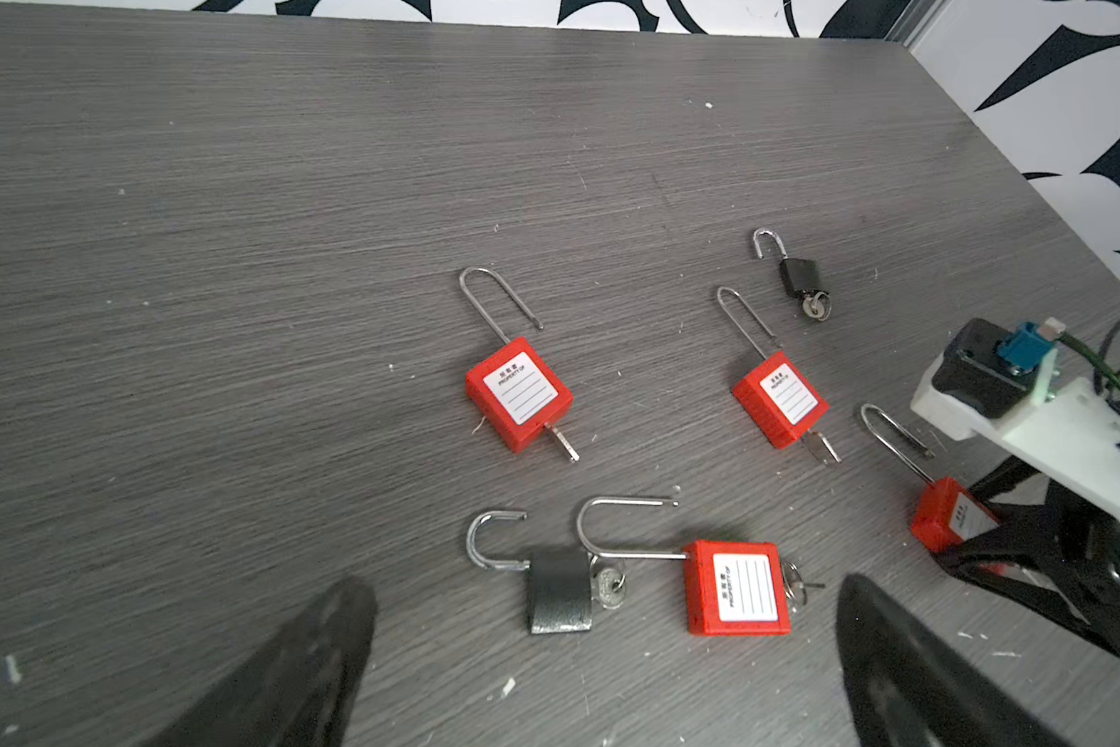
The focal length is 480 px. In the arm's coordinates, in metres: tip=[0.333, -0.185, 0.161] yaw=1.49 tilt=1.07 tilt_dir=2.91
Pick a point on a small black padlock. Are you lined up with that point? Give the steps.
Small black padlock: pixel (559, 591)
Where the gripper would land if lowered straight down: (509, 645)
Error right in the picture ≈ 0.019 m
Error up in the picture ≈ 0.020 m
Picture right, in the arm's axes = (cos(yaw), sin(yaw)) = (cos(1.49), sin(1.49)) = (0.081, 0.997)
Picture up, in the arm's axes = (-sin(yaw), cos(yaw)) = (-0.997, 0.081)
Move = error right × picture right + error up × picture up = 0.019 × (0.081, 0.997) + 0.020 × (-0.997, 0.081) = (-0.018, 0.021) m
Goal = tip + move = (0.333, -0.185) + (-0.018, 0.021) = (0.315, -0.164) m
Length of the move = √((-0.018)² + 0.021²) = 0.028 m
Lined up (within 0.02 m)? 0.028 ≥ 0.02, so no
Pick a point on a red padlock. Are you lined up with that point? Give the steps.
Red padlock: pixel (735, 588)
Where the gripper would land if lowered straight down: (509, 645)
Error right in the picture ≈ 0.105 m
Error up in the picture ≈ 0.022 m
Picture right, in the arm's axes = (cos(yaw), sin(yaw)) = (cos(1.49), sin(1.49)) = (0.081, 0.997)
Picture up, in the arm's axes = (-sin(yaw), cos(yaw)) = (-0.997, 0.081)
Move = error right × picture right + error up × picture up = 0.105 × (0.081, 0.997) + 0.022 × (-0.997, 0.081) = (-0.013, 0.106) m
Goal = tip + move = (0.333, -0.185) + (-0.013, 0.106) = (0.320, -0.079) m
Length of the move = √((-0.013)² + 0.106²) = 0.107 m
Lined up (within 0.02 m)? 0.107 ≥ 0.02, so no
